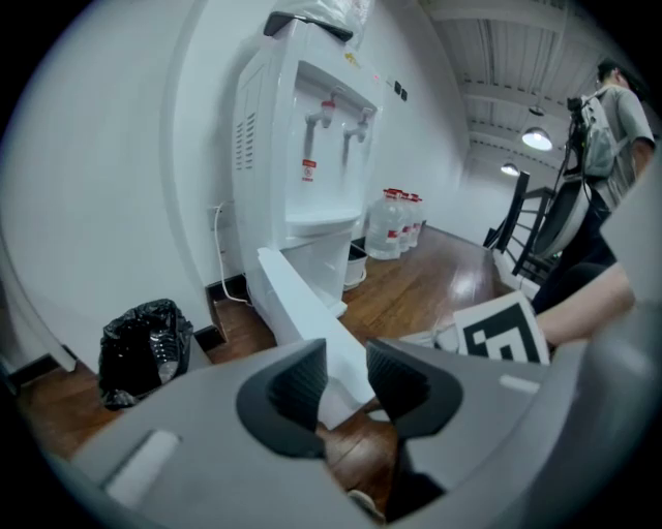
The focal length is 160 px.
**Question:** Tell me how far into the scene point (260, 129) sits, measured from the camera. Give it in inches.
**Answer:** 8.1

**Question:** How far does point (416, 166) lie from the point of view of this shot in inches?
**Answer:** 55.9

**Question:** Tell me the distance from the viewpoint to point (408, 226). Give it in inches.
**Answer:** 47.8

**Question:** From this vantage point, how far off is point (309, 201) in inches?
**Answer:** 12.7

